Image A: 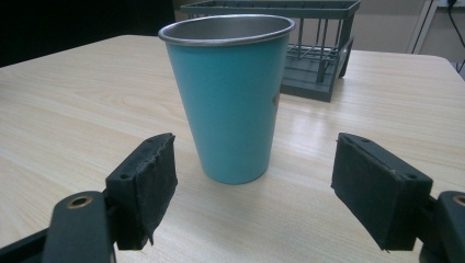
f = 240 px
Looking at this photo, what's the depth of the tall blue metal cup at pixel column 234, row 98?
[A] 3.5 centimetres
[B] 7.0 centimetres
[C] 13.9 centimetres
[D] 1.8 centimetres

C

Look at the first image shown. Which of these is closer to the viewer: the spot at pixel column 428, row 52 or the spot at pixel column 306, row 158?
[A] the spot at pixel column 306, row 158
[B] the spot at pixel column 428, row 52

A

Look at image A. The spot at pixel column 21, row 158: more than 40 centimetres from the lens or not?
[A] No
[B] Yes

A

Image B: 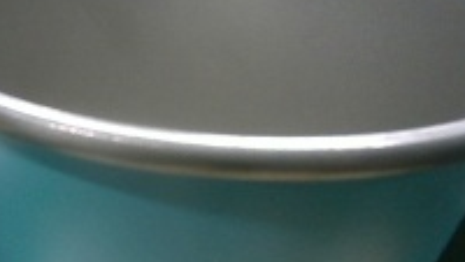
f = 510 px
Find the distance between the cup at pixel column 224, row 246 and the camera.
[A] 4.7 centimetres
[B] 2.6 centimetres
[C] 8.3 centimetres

A

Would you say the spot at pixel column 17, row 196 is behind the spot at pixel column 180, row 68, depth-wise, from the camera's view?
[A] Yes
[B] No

B

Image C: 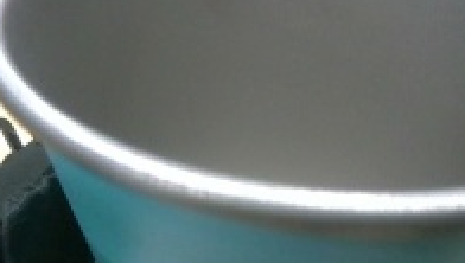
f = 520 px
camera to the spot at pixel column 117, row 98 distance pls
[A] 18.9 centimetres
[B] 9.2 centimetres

B

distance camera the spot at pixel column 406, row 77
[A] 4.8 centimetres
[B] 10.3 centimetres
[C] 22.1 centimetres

B

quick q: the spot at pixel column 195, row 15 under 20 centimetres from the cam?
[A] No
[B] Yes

B

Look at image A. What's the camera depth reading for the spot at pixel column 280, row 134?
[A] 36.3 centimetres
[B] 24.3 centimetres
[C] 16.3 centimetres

B

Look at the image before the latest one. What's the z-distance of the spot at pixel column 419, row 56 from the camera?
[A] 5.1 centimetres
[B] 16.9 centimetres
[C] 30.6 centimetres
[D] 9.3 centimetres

D

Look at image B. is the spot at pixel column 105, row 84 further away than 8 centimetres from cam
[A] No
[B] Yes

B

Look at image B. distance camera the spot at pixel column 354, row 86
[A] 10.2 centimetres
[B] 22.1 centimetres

A

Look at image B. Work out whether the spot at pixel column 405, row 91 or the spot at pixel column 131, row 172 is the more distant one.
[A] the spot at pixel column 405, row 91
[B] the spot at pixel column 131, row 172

A

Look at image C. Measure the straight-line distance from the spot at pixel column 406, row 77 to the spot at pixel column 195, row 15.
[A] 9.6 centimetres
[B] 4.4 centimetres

B

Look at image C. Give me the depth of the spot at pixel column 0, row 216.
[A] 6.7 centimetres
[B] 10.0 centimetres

A

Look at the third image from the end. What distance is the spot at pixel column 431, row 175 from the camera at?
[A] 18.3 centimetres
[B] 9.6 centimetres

A

